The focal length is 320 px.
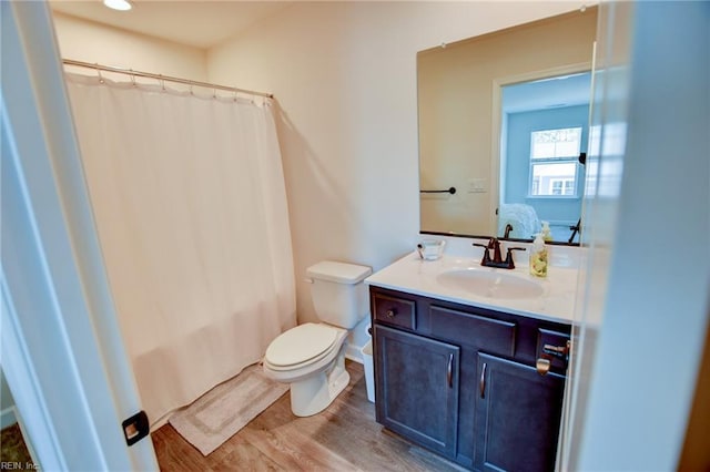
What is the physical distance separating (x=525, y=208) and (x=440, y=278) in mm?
547

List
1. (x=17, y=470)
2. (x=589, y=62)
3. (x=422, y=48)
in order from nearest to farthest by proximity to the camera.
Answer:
(x=17, y=470)
(x=589, y=62)
(x=422, y=48)

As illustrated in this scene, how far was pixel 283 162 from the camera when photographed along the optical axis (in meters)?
2.43

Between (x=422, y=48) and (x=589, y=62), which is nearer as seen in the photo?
(x=589, y=62)

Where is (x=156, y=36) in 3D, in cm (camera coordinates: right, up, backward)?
(-146, 148, -235)

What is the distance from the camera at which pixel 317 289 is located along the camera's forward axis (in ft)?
7.11

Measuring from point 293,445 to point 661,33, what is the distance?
1992mm

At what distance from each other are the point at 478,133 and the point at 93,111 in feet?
6.34

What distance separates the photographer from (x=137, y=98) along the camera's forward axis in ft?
5.61

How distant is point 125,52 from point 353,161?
1.81 m

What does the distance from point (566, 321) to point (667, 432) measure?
0.86 m

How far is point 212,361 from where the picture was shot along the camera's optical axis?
2131mm

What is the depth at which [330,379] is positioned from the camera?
6.75 ft

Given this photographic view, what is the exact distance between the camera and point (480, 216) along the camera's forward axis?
1.71 metres

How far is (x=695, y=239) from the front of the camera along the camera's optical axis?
259 mm

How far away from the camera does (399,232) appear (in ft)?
6.49

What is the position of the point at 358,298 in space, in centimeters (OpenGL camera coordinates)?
(3, -41, -209)

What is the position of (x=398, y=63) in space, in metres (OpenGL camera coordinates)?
(0.24, 0.96, -1.77)

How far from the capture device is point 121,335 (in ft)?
1.80

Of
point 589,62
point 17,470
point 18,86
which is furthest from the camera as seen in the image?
point 589,62

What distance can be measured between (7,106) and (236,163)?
1.82m

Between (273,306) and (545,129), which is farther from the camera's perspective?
(273,306)
